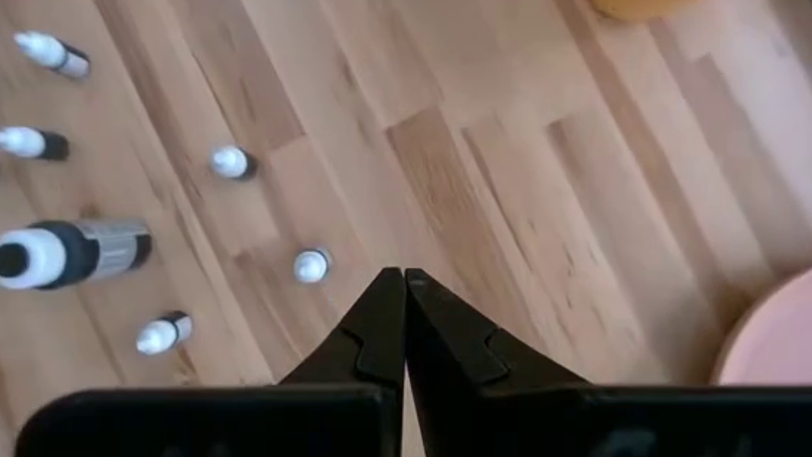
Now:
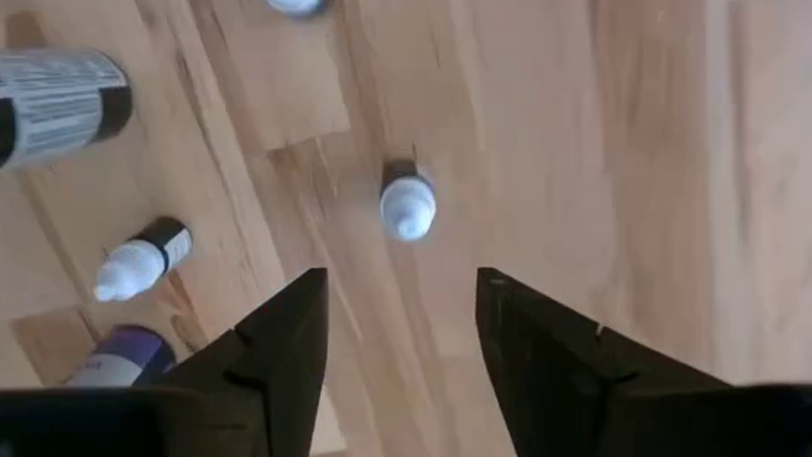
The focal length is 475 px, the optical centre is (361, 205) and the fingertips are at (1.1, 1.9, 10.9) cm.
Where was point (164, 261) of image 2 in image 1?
[176, 332]
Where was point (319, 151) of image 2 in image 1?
[262, 251]
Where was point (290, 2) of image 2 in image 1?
[227, 172]
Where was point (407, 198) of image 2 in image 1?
[307, 258]
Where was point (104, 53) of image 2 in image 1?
[134, 217]
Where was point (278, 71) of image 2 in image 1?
[233, 210]
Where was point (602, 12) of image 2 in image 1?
[400, 149]
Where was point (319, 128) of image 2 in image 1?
[260, 238]
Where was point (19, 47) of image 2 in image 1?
[90, 218]
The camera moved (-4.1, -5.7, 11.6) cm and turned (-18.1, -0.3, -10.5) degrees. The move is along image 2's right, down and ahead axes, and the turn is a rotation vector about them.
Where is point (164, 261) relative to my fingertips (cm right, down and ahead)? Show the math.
Match in image 1: (176, 332)
Lens distortion: small
With the camera's turn undone = (176, 332) rotated by (18.1, 0.3, 10.5) degrees = (177, 145)
Shift in y = 145 − 261 = -116 px
Pixels from centre = 145 − 205 = -60 px
Depth = (focal length × move down − pixels from centre × move ahead) ÷ shift = (475 × (-5.7) − (-60) × 11.6) ÷ (-116) = (-2707.5 − (-696)) ÷ (-116) = -2011.5 ÷ (-116) = 17.3 cm
Right of the camera = (x − centre x) × depth ÷ focal length = (164 − 361) × 17.3 ÷ 475 = -7.2 cm
Down from the camera = (y − centre y) × depth ÷ focal length = (261 − 205) × 17.3 ÷ 475 = 2.0 cm
From the fingertips = (right, down, depth) − fingertips = (-7.2, 2.0, 17.3) − (1.1, 1.9, 10.9) = (-8.3, 0.1, 6.4) cm
Between the fingers? no
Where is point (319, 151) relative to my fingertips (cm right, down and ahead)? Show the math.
Match in image 1: (262, 251)
Lens distortion: small
With the camera's turn undone = (262, 251) rotated by (18.1, 0.3, 10.5) degrees = (269, 81)
Shift in y = 81 − 151 = -70 px
Pixels from centre = 81 − 205 = -124 px
Depth = (focal length × move down − pixels from centre × move ahead) ÷ shift = (475 × (-5.7) − (-124) × 11.6) ÷ (-70) = (-2707.5 − (-1438.4)) ÷ (-70) = -1269.1 ÷ (-70) = 18.1 cm
Right of the camera = (x − centre x) × depth ÷ focal length = (319 − 361) × 18.1 ÷ 475 = -1.6 cm
Down from the camera = (y − centre y) × depth ÷ focal length = (151 − 205) × 18.1 ÷ 475 = -2.1 cm
From the fingertips = (right, down, depth) − fingertips = (-1.6, -2.1, 18.1) − (1.1, 1.9, 10.9) = (-2.7, -4.0, 7.2) cm
Between the fingers? no
